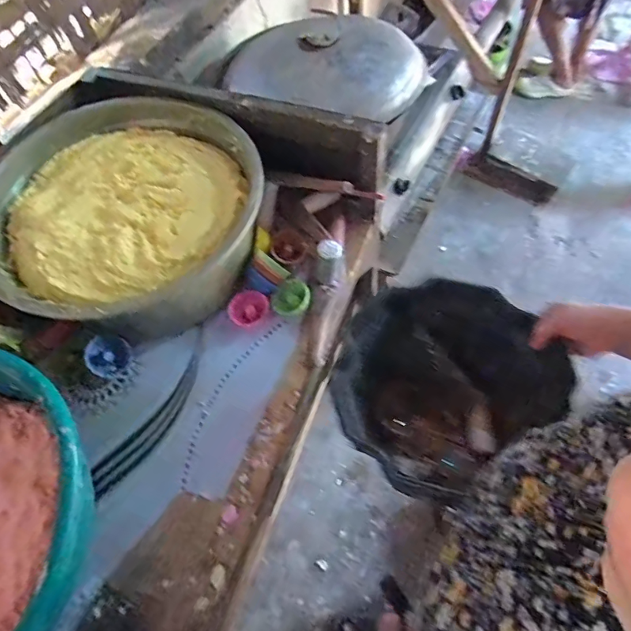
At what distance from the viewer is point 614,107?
1846 mm

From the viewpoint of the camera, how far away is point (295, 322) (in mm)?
693

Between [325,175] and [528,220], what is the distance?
4.090ft

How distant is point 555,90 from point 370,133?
1.80m

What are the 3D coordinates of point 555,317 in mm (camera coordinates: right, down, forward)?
(287, 2, 519)

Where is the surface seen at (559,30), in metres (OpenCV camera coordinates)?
(1.027, -1.197, 1.764)

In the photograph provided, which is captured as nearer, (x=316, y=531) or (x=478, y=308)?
(x=478, y=308)

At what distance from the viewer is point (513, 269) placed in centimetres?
164.6

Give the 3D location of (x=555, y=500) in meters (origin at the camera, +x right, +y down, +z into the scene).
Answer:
(0.157, 0.120, 0.289)

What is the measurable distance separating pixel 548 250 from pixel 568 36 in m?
1.00

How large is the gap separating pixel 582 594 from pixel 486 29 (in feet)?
7.30

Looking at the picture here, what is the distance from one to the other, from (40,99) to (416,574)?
4.619 feet

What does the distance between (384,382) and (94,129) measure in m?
0.66

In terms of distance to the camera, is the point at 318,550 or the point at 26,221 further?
the point at 318,550

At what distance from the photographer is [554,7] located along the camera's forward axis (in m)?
1.59

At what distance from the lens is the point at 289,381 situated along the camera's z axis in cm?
66.8

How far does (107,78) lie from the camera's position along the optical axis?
2.468ft

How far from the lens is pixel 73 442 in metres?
0.50

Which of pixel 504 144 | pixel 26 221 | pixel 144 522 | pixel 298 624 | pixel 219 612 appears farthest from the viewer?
pixel 504 144

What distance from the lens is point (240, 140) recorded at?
2.320 feet

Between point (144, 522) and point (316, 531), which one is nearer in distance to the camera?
point (144, 522)

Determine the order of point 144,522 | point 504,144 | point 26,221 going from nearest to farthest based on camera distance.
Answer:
point 144,522, point 26,221, point 504,144

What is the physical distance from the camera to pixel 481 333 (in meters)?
0.61
